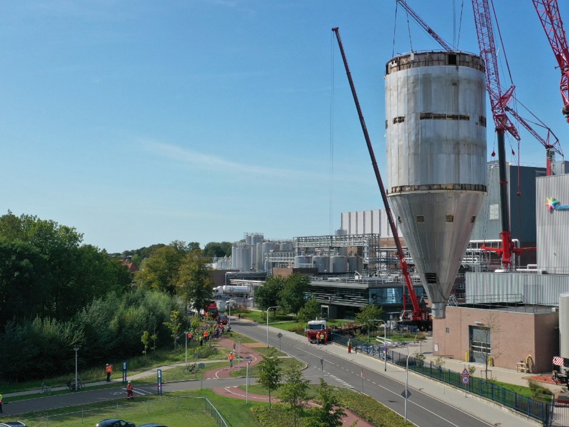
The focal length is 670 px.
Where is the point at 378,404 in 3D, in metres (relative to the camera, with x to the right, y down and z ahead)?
(6.23, 12.60, 43.74)

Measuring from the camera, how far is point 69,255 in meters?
80.4

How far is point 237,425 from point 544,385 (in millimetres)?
23871

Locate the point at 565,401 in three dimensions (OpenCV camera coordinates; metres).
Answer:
(18.03, 12.10, 41.35)

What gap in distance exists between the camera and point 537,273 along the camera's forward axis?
65537 millimetres

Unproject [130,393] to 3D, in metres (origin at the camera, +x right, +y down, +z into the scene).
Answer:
(-10.91, 12.93, 49.76)

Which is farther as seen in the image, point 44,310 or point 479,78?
point 44,310

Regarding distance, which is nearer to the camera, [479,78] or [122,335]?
[479,78]

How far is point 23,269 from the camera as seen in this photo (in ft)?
229

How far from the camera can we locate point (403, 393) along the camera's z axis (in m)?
47.6

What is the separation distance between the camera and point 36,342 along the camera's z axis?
61.5 meters

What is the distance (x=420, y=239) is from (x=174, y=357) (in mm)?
57186

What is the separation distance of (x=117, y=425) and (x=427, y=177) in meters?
26.2

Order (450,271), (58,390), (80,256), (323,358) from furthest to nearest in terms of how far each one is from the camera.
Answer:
(80,256) → (323,358) → (58,390) → (450,271)

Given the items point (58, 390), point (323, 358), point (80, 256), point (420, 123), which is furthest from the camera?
point (80, 256)

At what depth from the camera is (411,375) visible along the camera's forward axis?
56.6 meters

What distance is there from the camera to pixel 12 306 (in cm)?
6876

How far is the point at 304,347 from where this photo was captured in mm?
75404

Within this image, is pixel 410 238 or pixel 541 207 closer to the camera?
pixel 410 238

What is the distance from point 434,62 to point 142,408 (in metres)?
35.4

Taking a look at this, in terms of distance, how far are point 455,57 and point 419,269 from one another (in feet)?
22.2

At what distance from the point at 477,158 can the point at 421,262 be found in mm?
4212

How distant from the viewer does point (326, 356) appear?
224 feet
